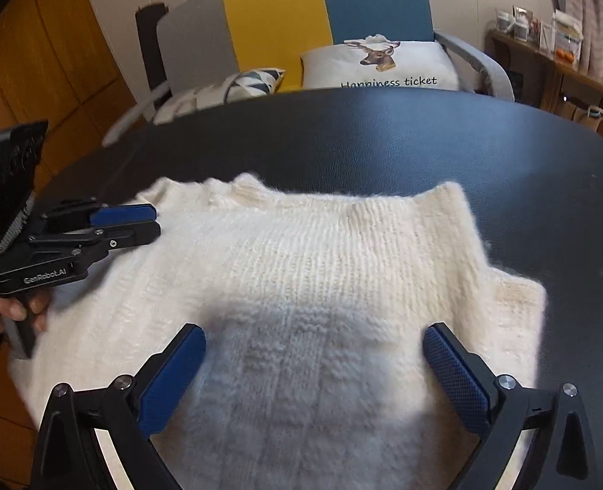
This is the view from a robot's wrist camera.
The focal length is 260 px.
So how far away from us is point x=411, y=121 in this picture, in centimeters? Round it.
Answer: 27 cm
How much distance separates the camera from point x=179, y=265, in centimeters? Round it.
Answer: 17 cm
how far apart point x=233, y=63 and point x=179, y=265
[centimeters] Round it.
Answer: 109 cm
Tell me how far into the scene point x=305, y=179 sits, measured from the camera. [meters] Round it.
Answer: 0.24 m
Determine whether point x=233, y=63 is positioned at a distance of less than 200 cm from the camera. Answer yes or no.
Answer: yes
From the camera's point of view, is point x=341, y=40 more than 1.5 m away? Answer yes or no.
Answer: no
